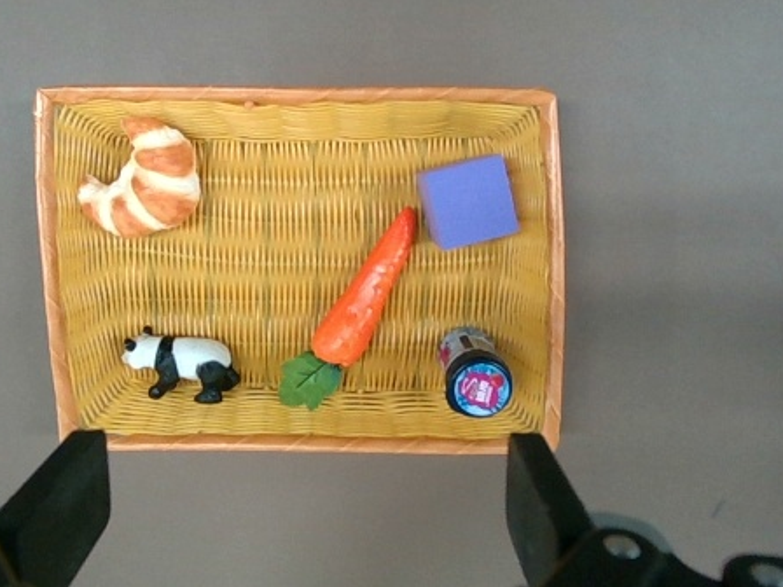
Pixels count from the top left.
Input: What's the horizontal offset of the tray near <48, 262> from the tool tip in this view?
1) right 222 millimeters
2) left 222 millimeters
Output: 2
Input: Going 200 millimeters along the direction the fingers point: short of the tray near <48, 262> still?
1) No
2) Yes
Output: 2
